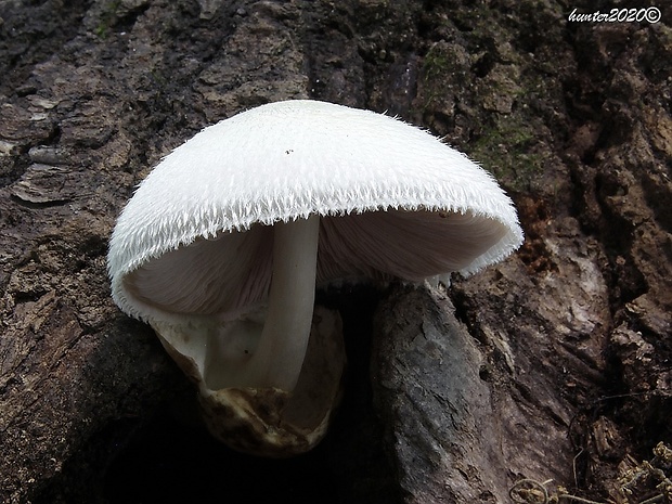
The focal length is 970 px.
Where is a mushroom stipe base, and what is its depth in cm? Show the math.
Location: (276, 405)
Opposite edges: (209, 429), (344, 366)
Apparent size = √((344 − 209)² + (429 − 366)²) = 149 px
Physical size ≈ 4.4 cm
Distance = focal length × physical size ÷ apparent size = 970 × 4.4 ÷ 149 = 28.6 cm
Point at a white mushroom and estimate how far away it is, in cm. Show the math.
Location: (287, 244)
Opposite edges: (160, 335), (453, 150)
Apparent size = √((453 − 160)² + (335 − 150)²) = 347 px
Physical size ≈ 9.8 cm
Distance = focal length × physical size ÷ apparent size = 970 × 9.8 ÷ 347 = 27.4 cm
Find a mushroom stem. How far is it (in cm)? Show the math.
Location: (288, 305)
Opposite edges: (275, 387), (301, 220)
Apparent size = √((301 − 275)² + (387 − 220)²) = 169 px
Physical size ≈ 4.9 cm
Distance = focal length × physical size ÷ apparent size = 970 × 4.9 ÷ 169 = 28.1 cm
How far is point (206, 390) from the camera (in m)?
0.28
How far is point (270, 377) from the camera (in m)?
0.28
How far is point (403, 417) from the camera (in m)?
0.27
